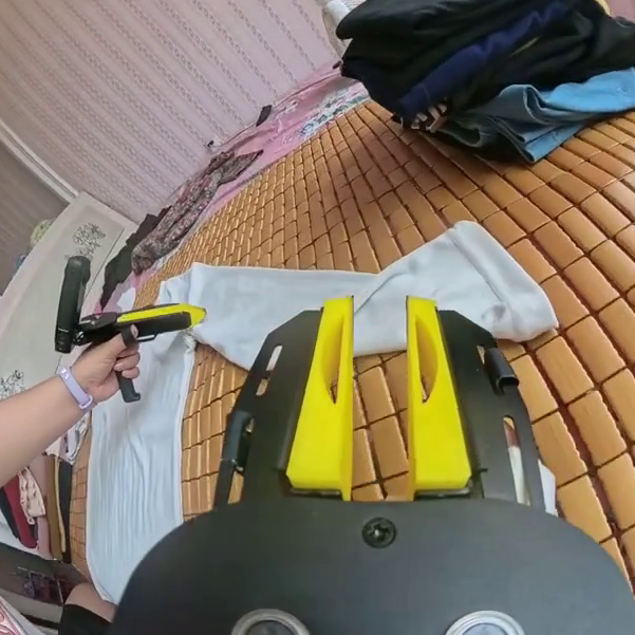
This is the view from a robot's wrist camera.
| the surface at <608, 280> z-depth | 5 inches |
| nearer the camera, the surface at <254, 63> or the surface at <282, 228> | The surface at <282, 228> |
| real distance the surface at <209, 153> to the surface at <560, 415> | 75 inches |
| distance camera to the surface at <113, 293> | 52 inches |
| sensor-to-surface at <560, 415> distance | 5 inches |
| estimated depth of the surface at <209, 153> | 60 inches |
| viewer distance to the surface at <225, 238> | 22 inches |
